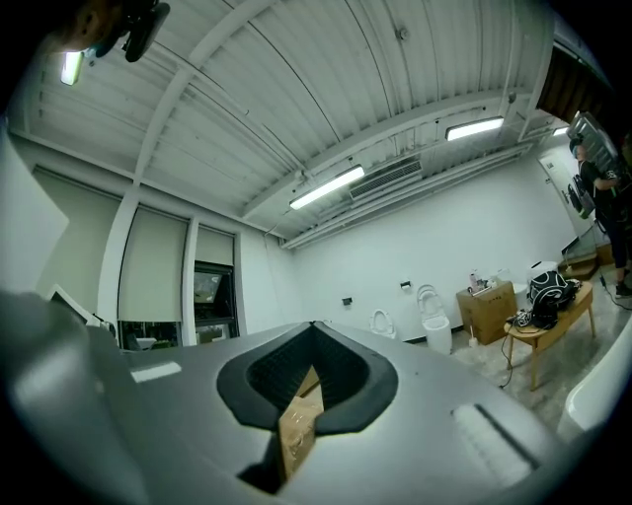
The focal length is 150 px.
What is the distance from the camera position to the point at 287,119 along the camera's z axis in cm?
128.4

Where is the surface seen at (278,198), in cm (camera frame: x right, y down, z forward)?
(-59.0, -88.7, 245.0)

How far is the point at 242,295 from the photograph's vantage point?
2.184 meters

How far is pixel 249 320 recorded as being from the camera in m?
2.099

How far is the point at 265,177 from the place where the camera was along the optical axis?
1978 millimetres

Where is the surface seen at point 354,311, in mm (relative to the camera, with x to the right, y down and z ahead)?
(797, 1198, 2753)

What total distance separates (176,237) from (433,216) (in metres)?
4.261

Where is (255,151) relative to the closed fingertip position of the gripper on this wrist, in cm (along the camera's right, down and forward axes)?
(-70.4, -126.7, 145.8)

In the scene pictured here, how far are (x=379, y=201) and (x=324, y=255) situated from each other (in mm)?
1622

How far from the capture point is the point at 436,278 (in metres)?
2.103

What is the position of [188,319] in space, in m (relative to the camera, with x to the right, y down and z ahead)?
(-1.493, 0.823, 1.375)

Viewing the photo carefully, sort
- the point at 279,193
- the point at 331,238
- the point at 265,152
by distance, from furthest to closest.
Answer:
the point at 331,238 > the point at 279,193 > the point at 265,152

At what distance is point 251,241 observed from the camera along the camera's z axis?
9.019 ft

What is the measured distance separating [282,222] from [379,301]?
2524 millimetres

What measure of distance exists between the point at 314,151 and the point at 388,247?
2083 mm

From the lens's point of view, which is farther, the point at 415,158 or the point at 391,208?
the point at 391,208

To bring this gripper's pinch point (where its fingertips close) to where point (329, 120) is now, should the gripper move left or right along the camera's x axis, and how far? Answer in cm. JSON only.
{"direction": "right", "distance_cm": 18.6}

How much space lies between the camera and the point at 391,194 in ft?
7.663

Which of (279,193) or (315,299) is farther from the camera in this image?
(315,299)

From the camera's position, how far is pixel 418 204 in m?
2.477

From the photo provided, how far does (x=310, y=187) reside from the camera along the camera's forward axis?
7.684ft

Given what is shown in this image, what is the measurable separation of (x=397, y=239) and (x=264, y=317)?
2787 mm

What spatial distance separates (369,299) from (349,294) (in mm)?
422

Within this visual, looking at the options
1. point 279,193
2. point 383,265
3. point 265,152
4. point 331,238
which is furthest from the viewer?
point 331,238

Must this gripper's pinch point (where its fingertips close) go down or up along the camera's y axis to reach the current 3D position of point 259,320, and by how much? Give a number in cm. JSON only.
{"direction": "down", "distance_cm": 109.5}

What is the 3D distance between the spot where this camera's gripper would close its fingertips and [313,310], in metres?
3.355

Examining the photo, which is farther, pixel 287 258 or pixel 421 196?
pixel 287 258
